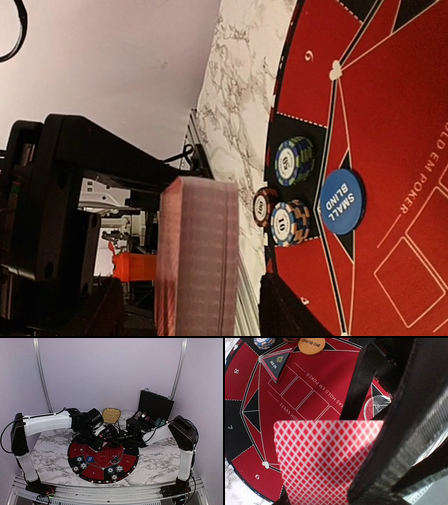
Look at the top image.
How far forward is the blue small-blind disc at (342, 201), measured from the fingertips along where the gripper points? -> 3.7 in
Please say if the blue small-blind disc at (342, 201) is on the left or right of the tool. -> Right
